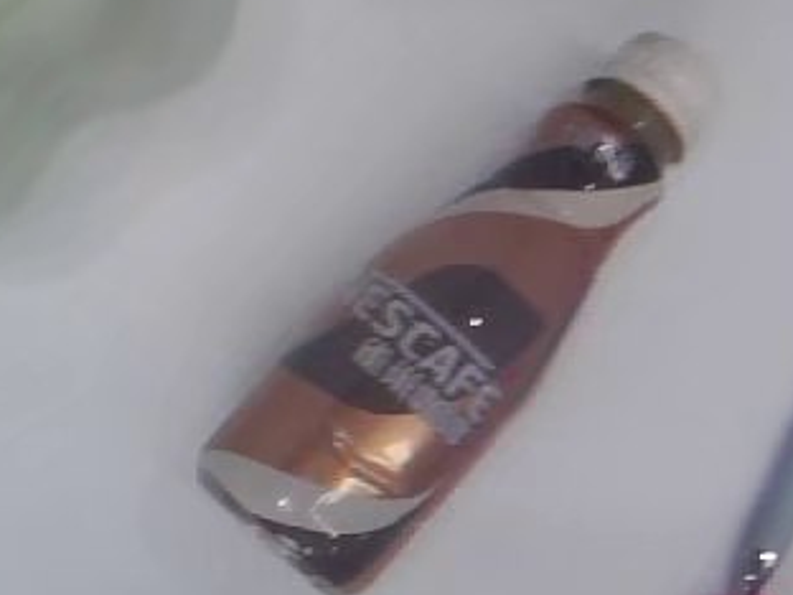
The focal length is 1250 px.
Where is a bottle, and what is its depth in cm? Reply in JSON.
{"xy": [379, 410], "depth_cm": 30.2}
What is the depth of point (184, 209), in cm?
36.0
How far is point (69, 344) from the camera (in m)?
0.36
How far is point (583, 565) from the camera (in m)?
0.36
